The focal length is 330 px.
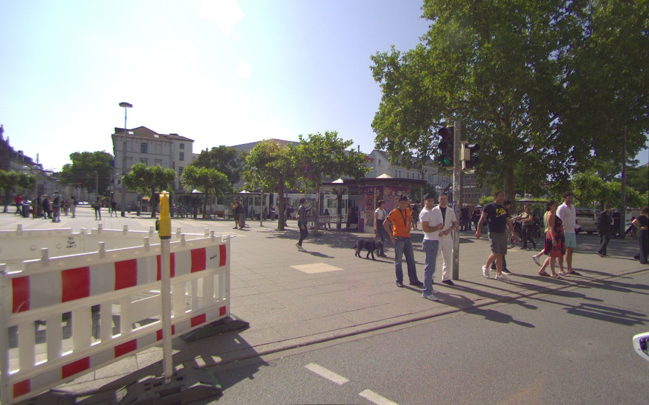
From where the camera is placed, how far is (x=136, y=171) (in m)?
34.7

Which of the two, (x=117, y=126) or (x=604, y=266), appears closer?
(x=604, y=266)

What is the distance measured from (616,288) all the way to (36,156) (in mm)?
33996

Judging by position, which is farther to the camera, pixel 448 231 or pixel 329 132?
pixel 329 132

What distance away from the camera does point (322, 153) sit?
46.5 ft

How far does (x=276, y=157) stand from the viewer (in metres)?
15.9

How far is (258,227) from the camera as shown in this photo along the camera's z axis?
771 inches

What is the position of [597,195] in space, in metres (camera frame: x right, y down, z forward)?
(26.55, -0.87, 32.71)

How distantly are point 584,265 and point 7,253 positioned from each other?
39.1 feet

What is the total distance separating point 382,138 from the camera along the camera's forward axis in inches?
1045

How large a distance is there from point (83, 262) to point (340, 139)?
13082 mm

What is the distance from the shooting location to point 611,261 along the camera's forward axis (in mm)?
9668

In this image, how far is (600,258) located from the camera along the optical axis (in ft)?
33.7

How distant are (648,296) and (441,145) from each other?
446cm

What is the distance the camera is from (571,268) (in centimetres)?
814

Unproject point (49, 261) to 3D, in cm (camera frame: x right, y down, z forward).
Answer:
(-369, 72, 443)

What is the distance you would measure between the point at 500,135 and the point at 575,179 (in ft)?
59.0

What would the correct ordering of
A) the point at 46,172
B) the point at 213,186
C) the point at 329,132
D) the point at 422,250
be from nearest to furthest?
the point at 422,250 → the point at 329,132 → the point at 46,172 → the point at 213,186

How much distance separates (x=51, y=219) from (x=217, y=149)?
145 ft

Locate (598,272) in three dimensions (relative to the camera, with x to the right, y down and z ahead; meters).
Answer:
(6.54, 1.56, 8.03)

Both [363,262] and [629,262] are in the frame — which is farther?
[629,262]

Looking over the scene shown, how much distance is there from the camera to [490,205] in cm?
723

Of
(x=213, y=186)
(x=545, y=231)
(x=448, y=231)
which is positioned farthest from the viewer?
(x=213, y=186)
